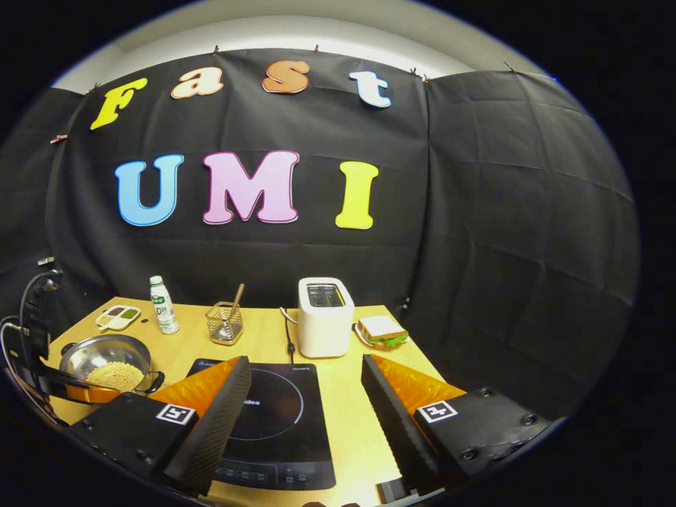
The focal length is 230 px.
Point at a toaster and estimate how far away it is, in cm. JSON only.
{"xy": [325, 317], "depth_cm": 50.2}
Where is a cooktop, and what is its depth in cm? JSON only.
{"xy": [276, 422], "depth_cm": 30.3}
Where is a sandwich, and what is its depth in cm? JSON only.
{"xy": [382, 329], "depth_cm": 58.6}
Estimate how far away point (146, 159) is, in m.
0.702
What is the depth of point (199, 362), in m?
0.452
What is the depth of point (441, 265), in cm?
94.8
